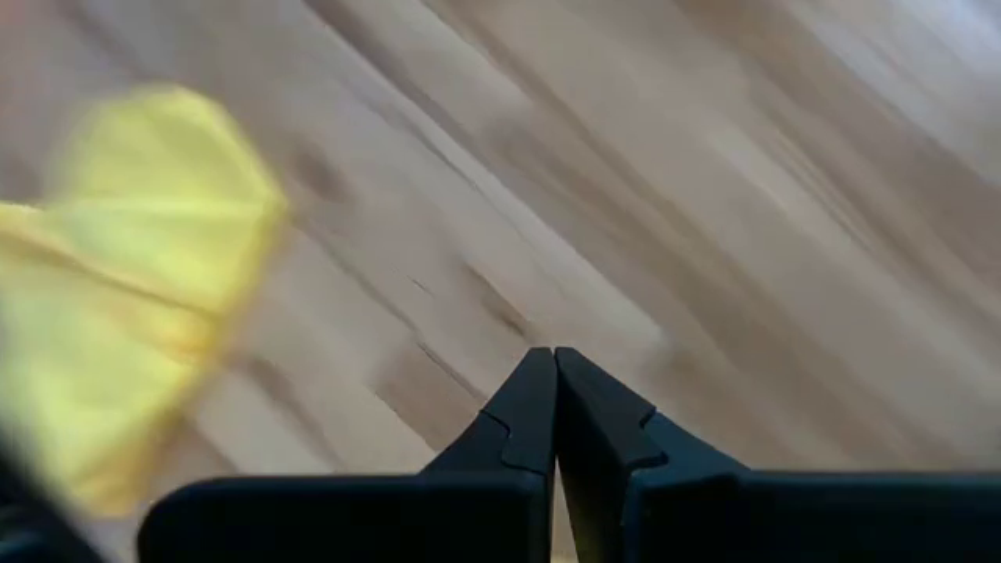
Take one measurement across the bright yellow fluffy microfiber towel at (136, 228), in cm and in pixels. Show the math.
Physical size: about 20.6 cm
Endpoints: (25, 434), (205, 101)
Apparent size = sqrt((205 - 25)^2 + (434 - 101)^2) = 379 px
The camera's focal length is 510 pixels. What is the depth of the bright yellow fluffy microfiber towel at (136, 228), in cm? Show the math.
Distance from the camera = focal length * physical size / apparent size = 510 * 20.6 / 379 = 27.7 cm
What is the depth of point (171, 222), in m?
0.274
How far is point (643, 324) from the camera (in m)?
0.269
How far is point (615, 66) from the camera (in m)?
0.273
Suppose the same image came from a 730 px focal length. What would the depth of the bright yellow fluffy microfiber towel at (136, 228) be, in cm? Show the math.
Distance from the camera = focal length * physical size / apparent size = 730 * 20.6 / 379 = 39.7 cm
